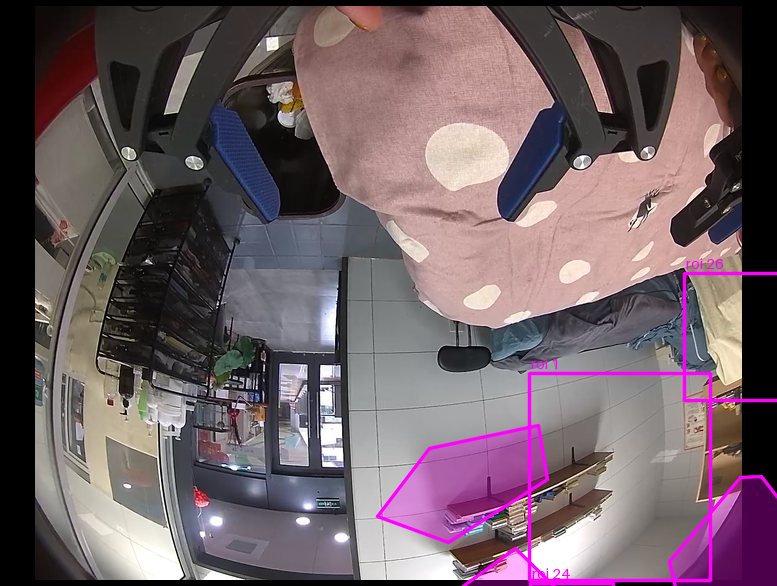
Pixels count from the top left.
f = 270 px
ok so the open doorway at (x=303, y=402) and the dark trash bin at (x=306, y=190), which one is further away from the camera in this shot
The open doorway.
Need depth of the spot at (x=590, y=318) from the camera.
Around 84.9 cm.
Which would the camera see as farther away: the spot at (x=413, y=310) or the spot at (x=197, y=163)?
The spot at (x=413, y=310).
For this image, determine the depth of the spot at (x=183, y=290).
Around 88.5 cm.
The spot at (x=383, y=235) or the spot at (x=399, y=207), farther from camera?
The spot at (x=383, y=235).
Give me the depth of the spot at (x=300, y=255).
Around 160.2 cm.
